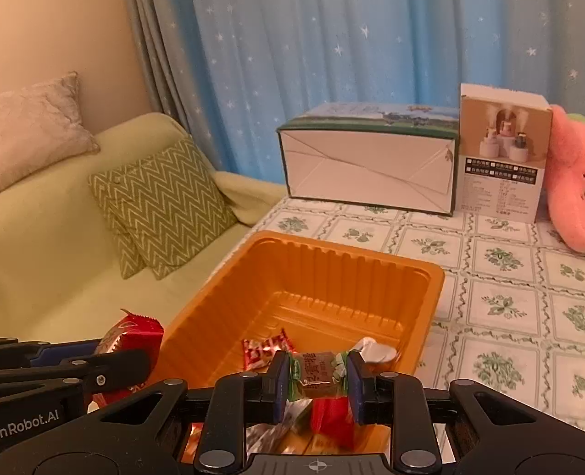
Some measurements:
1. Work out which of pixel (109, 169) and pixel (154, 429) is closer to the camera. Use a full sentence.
Pixel (109, 169) and pixel (154, 429) differ in depth, and the closer of them is pixel (154, 429).
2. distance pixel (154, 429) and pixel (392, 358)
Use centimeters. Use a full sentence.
Taking depth into account, pixel (154, 429) and pixel (392, 358) are 24.7 cm apart.
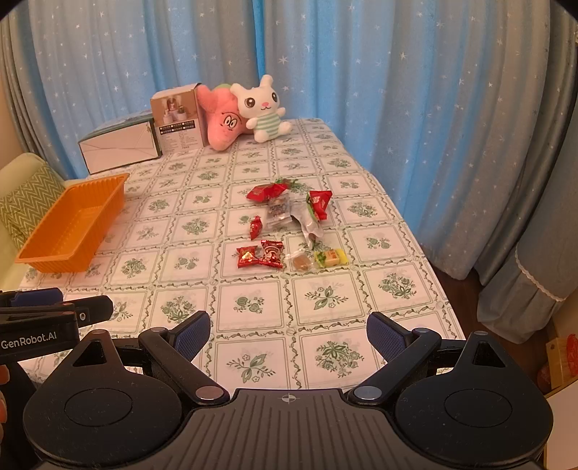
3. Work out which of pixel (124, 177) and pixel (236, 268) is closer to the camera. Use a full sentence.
Pixel (124, 177) and pixel (236, 268) differ in depth, and the closer of them is pixel (236, 268).
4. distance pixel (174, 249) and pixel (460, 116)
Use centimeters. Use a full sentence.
Taking depth into account, pixel (174, 249) and pixel (460, 116) are 105.2 cm apart.
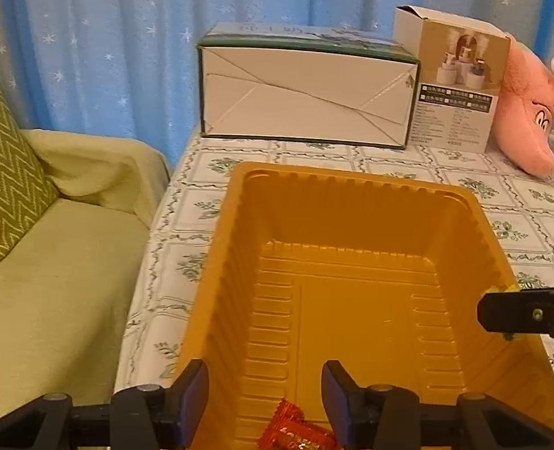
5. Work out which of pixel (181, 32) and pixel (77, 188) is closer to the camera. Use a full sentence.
Pixel (181, 32) and pixel (77, 188) differ in depth, and the closer of them is pixel (181, 32).
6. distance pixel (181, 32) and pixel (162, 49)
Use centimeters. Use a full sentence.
Taking depth into account, pixel (181, 32) and pixel (162, 49) are 6.6 cm apart.
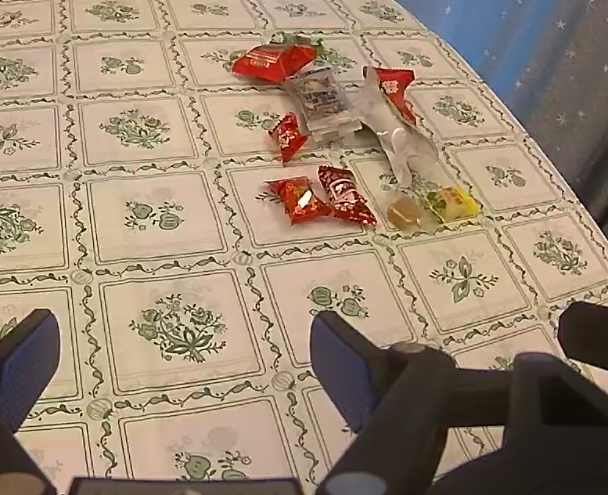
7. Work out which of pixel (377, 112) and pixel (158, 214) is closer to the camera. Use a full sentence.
Pixel (377, 112) and pixel (158, 214) differ in depth, and the closer of them is pixel (158, 214).
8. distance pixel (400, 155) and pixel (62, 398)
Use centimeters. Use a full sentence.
Taking depth into account, pixel (400, 155) and pixel (62, 398) are 30.3 cm apart.
